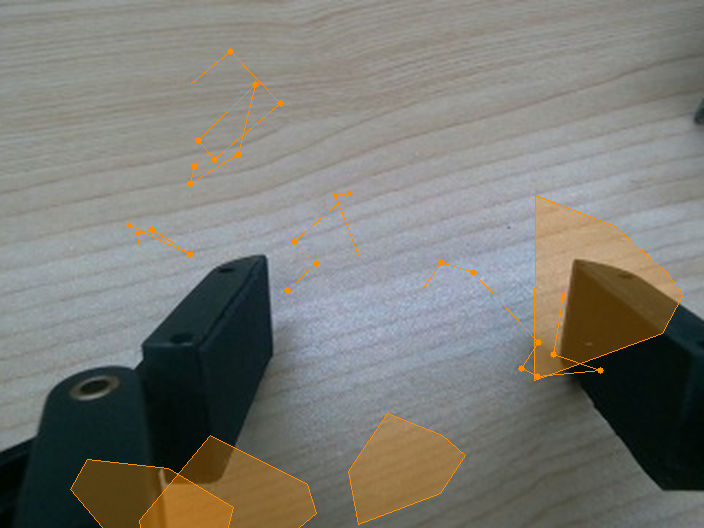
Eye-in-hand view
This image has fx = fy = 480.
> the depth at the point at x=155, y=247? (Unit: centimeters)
About 12.3 centimetres.
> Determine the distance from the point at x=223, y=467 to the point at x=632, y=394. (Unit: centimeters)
About 6.4 centimetres.
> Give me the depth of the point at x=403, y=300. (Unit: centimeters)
About 11.5 centimetres.
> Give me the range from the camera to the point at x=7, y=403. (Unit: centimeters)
About 10.5 centimetres.
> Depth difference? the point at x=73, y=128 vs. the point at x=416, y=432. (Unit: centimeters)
About 4.3 centimetres.
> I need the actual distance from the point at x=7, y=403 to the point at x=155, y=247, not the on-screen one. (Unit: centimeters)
About 4.6 centimetres.
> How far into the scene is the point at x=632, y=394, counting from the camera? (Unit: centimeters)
About 7.2 centimetres.
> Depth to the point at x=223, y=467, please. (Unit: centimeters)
About 7.1 centimetres.
